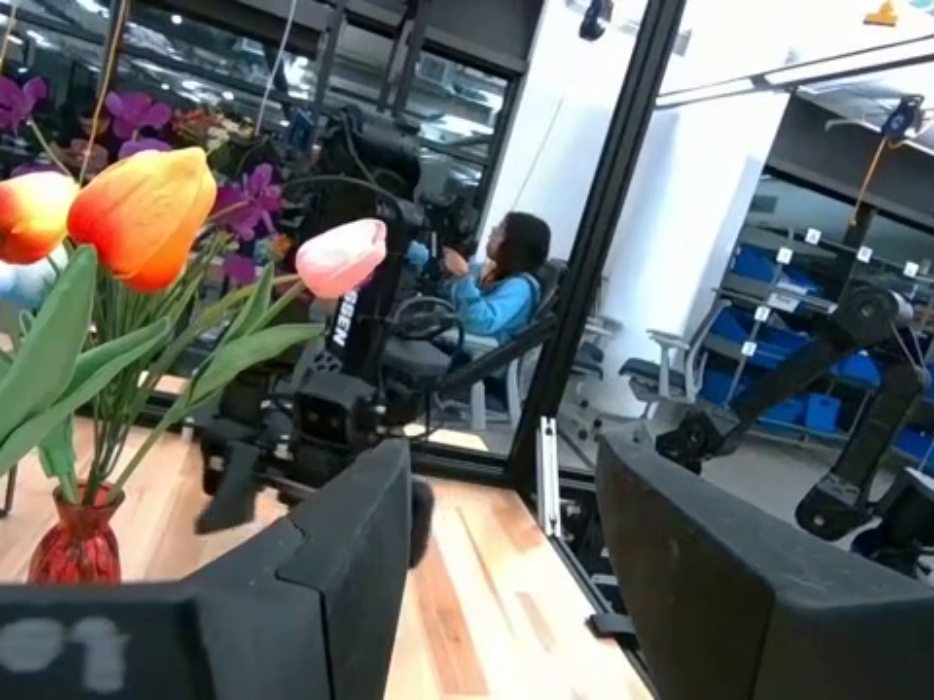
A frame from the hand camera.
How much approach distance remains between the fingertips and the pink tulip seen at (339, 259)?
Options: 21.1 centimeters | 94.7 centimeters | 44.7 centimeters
21.1 centimeters
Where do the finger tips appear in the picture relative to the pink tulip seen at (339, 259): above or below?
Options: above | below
below
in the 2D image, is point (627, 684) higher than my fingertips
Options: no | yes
no
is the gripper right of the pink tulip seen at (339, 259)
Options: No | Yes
Yes
